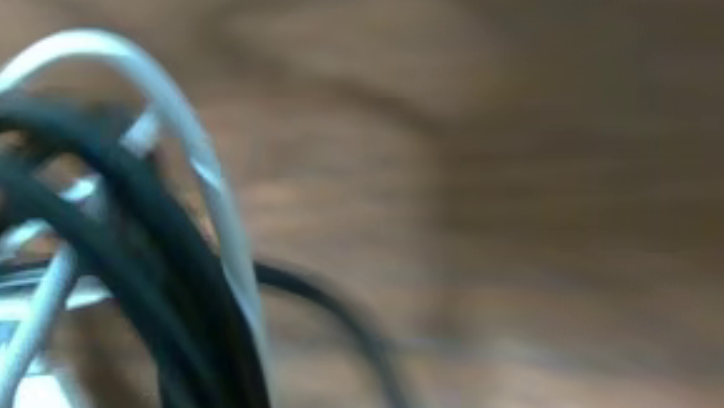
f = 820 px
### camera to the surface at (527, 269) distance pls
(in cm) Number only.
17.2

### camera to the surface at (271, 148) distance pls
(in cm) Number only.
18.6

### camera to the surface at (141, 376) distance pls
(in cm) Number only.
18.5

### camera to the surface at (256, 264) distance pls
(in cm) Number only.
18.3

